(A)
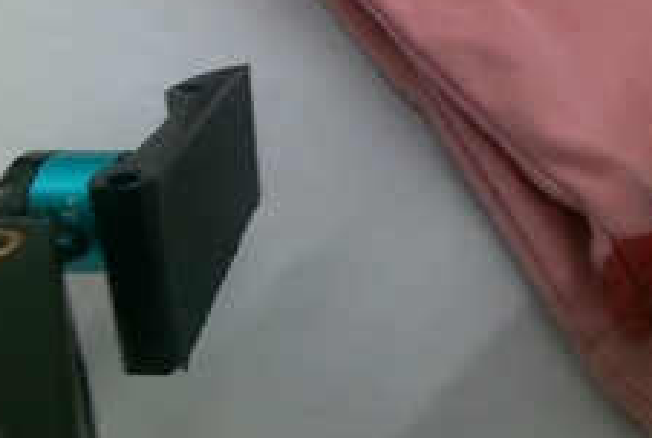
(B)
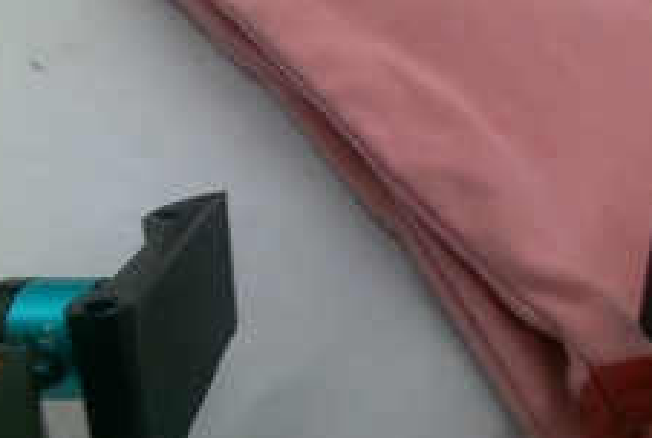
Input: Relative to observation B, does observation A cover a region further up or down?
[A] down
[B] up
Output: A
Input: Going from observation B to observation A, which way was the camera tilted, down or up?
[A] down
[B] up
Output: A
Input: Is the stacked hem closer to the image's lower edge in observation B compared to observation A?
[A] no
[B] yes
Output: B
